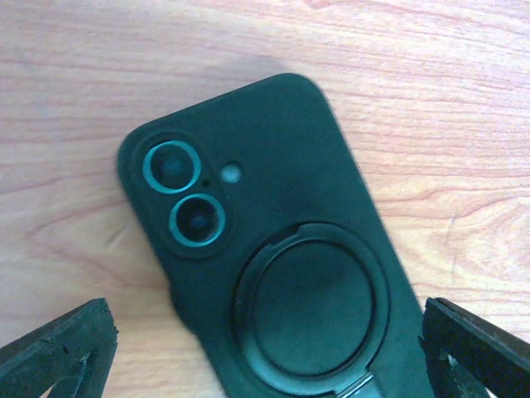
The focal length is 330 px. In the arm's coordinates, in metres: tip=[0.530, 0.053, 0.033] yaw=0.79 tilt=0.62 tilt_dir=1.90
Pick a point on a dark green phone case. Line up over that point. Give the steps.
Dark green phone case: pixel (281, 249)
Going straight down, the gripper lands at: (261, 314)
Gap right in the image: about 0.007 m
Gap up in the image: about 0.020 m
Image right, in the arm's axes = (cos(yaw), sin(yaw)) = (cos(0.79), sin(0.79)) = (0.704, 0.710)
Image up, in the arm's axes = (-sin(yaw), cos(yaw)) = (-0.710, 0.704)
Move = gap right * image right + gap up * image up = 0.007 * (0.704, 0.710) + 0.020 * (-0.710, 0.704) = (-0.009, 0.019) m
New position = tip + move = (0.530, 0.053) + (-0.009, 0.019) = (0.521, 0.072) m
Distance to move = sqrt((-0.009)^2 + 0.019^2) = 0.021 m
Lined up to begin with (within 0.02 m)? 0.021 >= 0.02, so no
